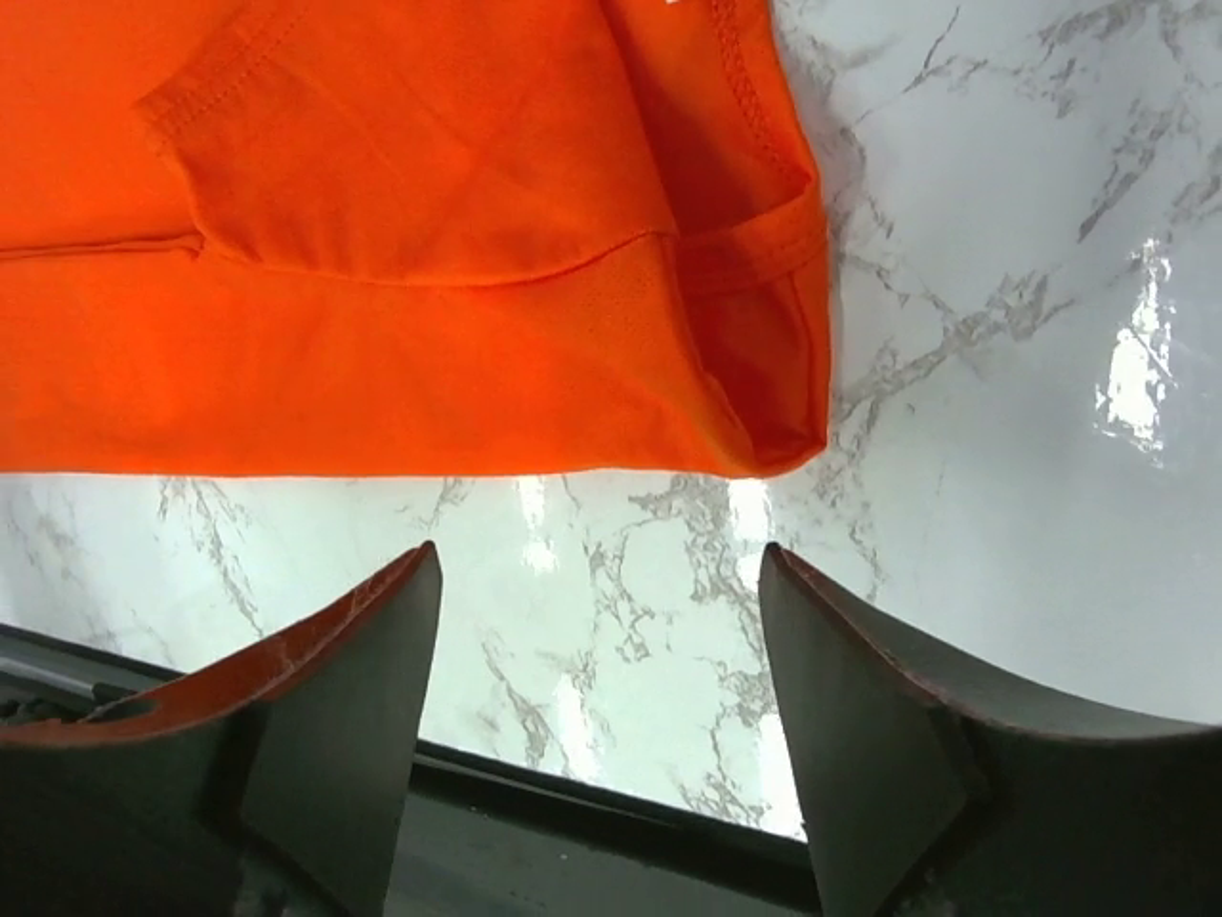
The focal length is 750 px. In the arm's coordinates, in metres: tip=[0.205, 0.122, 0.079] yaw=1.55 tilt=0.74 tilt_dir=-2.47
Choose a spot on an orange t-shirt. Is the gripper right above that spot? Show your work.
Orange t-shirt: pixel (319, 237)
Spot straight below the gripper: (710, 478)
Error right in the image: about -0.136 m
Error up in the image: about 0.059 m
Image right, in the arm's axes = (cos(yaw), sin(yaw)) = (cos(1.55), sin(1.55)) = (0.021, 1.000)
Image up, in the arm's axes = (-sin(yaw), cos(yaw)) = (-1.000, 0.021)
Move = error right * image right + error up * image up = -0.136 * (0.021, 1.000) + 0.059 * (-1.000, 0.021) = (-0.062, -0.135) m
New position = tip + move = (0.205, 0.122) + (-0.062, -0.135) = (0.143, -0.013) m
Distance to move = sqrt((-0.062)^2 + (-0.135)^2) = 0.149 m
Lined up (within 0.02 m)? 0.149 >= 0.02, so no
